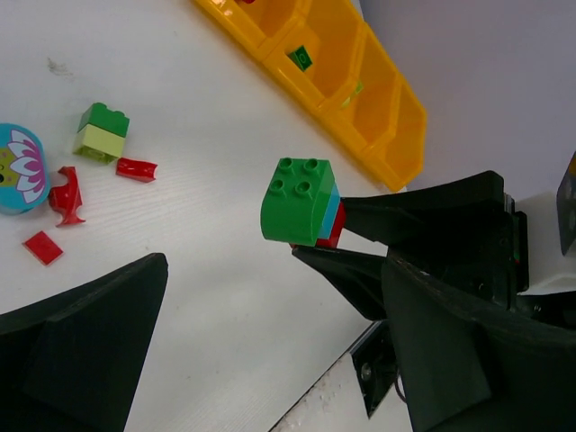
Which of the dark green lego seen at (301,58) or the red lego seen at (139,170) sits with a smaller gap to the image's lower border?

the red lego

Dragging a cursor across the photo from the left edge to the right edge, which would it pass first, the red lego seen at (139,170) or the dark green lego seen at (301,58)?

the red lego

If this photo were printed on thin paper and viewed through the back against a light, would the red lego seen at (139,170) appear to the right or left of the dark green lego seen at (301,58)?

right

